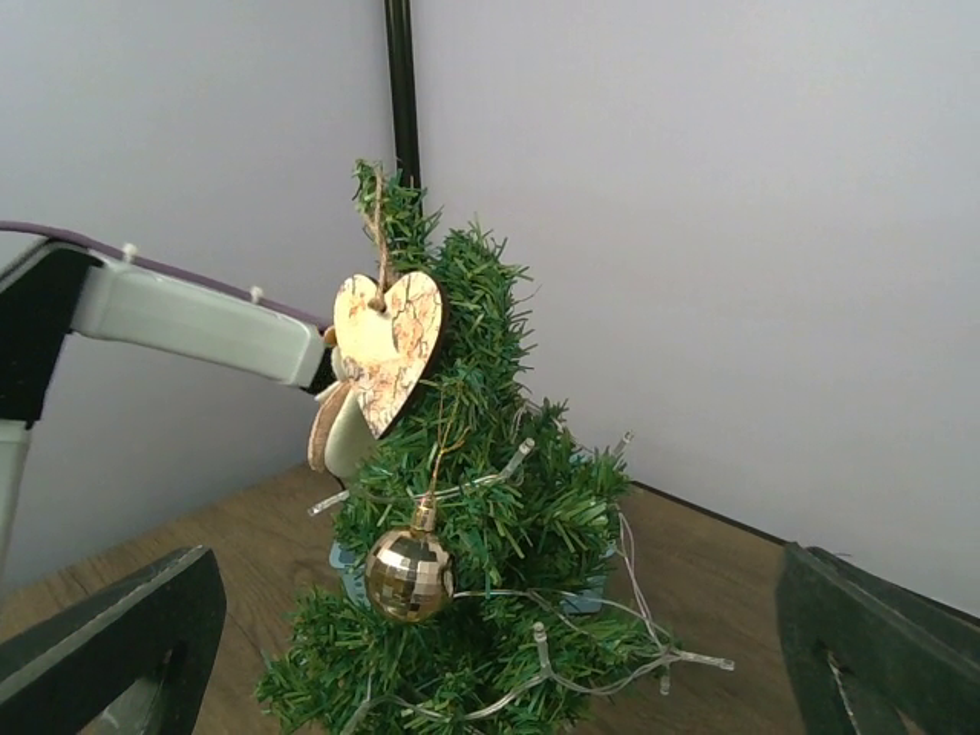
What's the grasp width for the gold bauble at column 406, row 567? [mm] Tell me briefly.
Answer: Roughly 35 mm.
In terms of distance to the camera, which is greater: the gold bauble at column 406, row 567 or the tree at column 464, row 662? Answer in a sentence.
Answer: That would be the tree.
